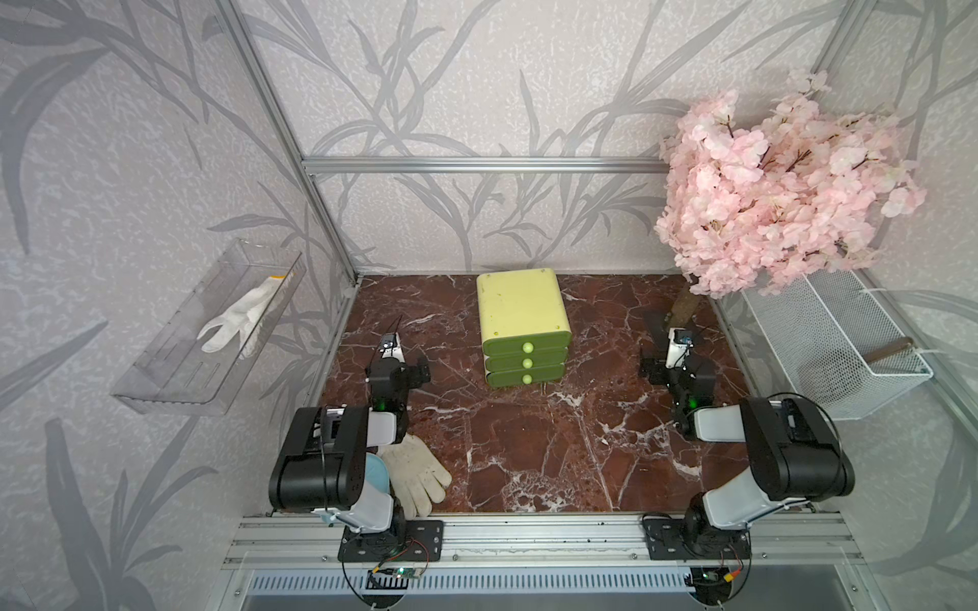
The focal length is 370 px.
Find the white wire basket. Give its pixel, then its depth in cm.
(834, 339), 64.5 cm
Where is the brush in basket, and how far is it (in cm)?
(827, 381), 87.2 cm
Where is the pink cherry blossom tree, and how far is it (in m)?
(756, 200), 0.681 m
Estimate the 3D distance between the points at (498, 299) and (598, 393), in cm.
36.2
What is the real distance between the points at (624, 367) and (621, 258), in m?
0.397
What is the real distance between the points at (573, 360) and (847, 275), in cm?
60.8
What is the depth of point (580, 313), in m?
1.136
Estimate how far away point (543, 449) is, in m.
0.872
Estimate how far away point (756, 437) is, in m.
0.497
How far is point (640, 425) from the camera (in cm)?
91.0
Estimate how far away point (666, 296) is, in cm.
118.7
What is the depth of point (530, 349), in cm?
82.6
